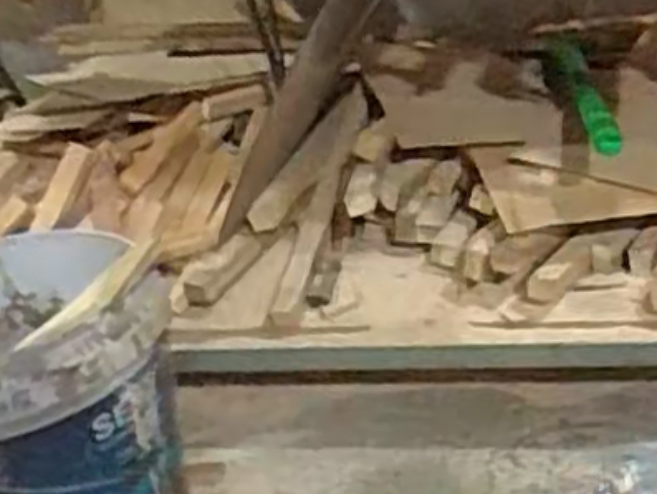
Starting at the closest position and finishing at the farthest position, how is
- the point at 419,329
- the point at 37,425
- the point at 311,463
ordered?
the point at 37,425, the point at 419,329, the point at 311,463

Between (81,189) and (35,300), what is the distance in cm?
17.7

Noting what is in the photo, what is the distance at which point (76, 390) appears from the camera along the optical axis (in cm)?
95.5

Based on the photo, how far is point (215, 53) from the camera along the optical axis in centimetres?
176.8

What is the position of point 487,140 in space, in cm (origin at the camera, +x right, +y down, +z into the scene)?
(17.4, -11.8, 117.1)

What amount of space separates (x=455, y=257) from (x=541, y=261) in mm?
97

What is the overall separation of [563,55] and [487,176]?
0.451m

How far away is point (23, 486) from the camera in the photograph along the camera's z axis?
971 mm

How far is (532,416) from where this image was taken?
4.187 ft

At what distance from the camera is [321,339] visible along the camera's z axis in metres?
1.174

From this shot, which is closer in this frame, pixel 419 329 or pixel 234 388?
pixel 419 329

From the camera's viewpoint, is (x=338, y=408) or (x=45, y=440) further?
(x=338, y=408)

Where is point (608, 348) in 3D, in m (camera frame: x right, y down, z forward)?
(0.285, 0.105, 1.075)

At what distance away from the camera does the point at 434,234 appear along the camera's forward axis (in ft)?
3.882

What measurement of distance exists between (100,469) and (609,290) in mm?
517

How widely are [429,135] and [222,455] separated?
0.462 m

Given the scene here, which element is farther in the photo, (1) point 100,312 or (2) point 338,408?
(2) point 338,408

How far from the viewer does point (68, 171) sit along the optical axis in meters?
1.328

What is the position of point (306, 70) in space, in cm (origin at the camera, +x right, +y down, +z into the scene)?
(-2.5, -21.8, 134.6)

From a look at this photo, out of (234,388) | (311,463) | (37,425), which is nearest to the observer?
(37,425)

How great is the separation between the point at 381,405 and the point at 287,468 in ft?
0.460

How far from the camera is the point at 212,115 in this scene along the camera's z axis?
1.399 m

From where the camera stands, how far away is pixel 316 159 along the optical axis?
1.299m
